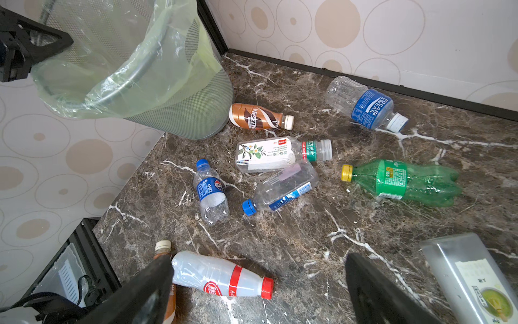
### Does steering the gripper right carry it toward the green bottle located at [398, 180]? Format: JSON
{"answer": true}

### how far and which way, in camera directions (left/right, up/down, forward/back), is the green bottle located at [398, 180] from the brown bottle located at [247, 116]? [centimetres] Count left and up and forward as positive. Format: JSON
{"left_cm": -25.0, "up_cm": -13.0, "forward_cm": -15.7}

